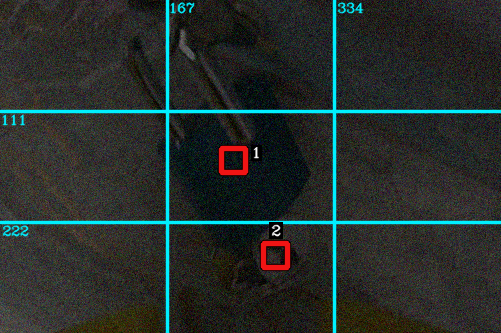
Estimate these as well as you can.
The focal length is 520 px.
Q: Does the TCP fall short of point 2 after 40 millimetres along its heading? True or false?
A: False
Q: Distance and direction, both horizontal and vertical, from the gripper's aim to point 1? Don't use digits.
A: Left one millimetre / up twenty-nine millimetres
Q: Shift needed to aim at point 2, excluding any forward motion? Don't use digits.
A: Right eight millimetres / up zero millimetres
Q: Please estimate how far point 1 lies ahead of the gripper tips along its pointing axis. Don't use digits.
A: Nine millimetres
